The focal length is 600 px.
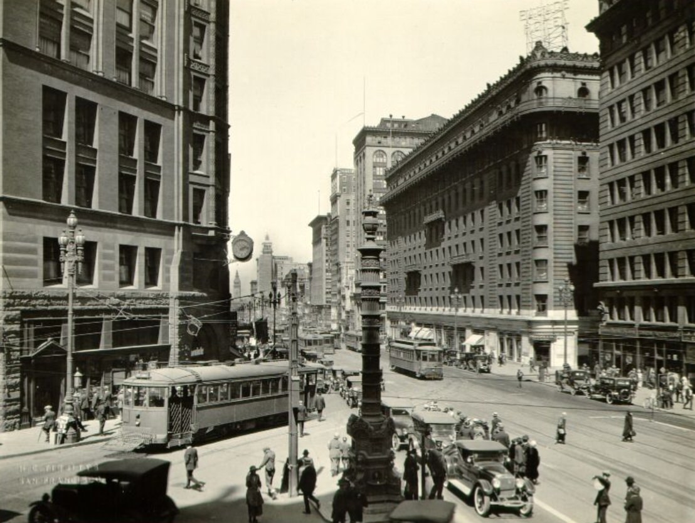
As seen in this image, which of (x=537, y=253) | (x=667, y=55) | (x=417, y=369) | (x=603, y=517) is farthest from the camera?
(x=537, y=253)

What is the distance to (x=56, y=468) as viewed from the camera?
19875 mm

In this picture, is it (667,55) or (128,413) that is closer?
(128,413)

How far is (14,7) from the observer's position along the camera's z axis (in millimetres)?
26703

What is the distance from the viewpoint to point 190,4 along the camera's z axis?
129 feet

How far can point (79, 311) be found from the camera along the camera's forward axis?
2983cm

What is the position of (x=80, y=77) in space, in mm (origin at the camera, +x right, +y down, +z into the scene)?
(-13532, -9318, 30172)

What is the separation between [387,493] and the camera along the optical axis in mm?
16844

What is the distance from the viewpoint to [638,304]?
4394 cm

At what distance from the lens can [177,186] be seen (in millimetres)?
36969

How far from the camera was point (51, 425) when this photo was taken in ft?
79.2

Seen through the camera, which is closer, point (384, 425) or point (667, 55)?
point (384, 425)

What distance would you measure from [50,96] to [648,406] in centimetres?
3615

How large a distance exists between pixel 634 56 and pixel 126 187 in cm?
3678

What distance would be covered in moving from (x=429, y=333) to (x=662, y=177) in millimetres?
39747

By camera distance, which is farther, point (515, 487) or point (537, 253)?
point (537, 253)

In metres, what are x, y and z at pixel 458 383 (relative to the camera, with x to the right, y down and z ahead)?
(8.34, 9.16, 44.81)

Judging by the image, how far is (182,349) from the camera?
36094mm

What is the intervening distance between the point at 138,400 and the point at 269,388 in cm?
676

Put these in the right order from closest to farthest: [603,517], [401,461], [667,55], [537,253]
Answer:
[603,517]
[401,461]
[667,55]
[537,253]

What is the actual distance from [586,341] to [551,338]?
341 cm

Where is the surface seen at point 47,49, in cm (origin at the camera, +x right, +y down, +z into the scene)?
(-1443, -1019, 2861)

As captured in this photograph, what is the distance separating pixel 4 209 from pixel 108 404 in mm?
9928
